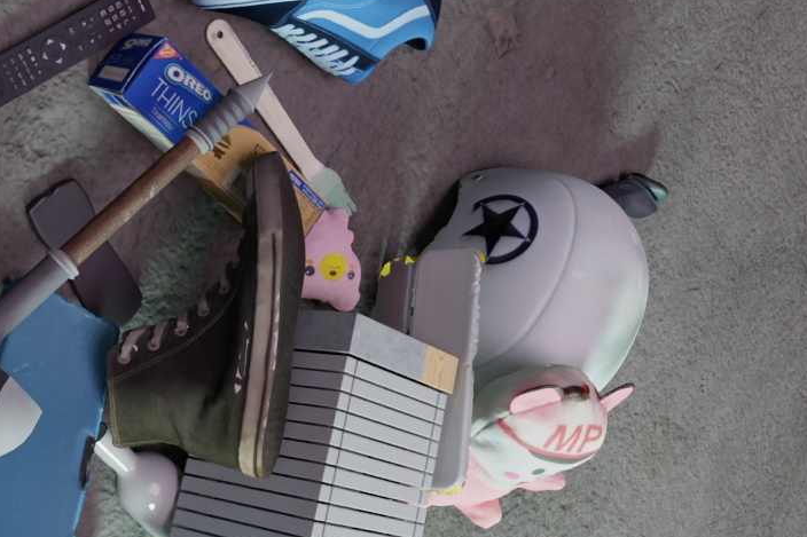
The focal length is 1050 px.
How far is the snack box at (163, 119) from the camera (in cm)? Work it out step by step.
Edges: (116, 45), (304, 233)
Real span parallel to the image plane ≈ 20.3 cm
Span in pixels = sqrt((304 - 116)^2 + (233 - 45)^2) = 266 px
Distance from the camera = focal length * real span / span in pixels = 1050 * 20.3 / 266 = 80.1 cm
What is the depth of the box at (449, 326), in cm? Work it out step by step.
Edges: (441, 249), (433, 491)
Real span parallel to the image plane ≈ 20.9 cm
Span in pixels = sqrt((441 - 433)^2 + (491 - 249)^2) = 242 px
Distance from the camera = focal length * real span / span in pixels = 1050 * 20.9 / 242 = 90.7 cm
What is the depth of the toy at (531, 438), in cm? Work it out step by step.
Edges: (565, 365), (487, 528)
Real span parallel to the image plane ≈ 15.8 cm
Span in pixels = sqrt((565 - 487)^2 + (528 - 365)^2) = 181 px
Distance from the camera = focal length * real span / span in pixels = 1050 * 15.8 / 181 = 91.7 cm
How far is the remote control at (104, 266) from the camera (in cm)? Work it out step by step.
Edges: (47, 189), (124, 326)
Real span parallel to the image plane ≈ 11.6 cm
Span in pixels = sqrt((124 - 47)^2 + (326 - 189)^2) = 157 px
Distance from the camera = focal length * real span / span in pixels = 1050 * 11.6 / 157 = 77.6 cm
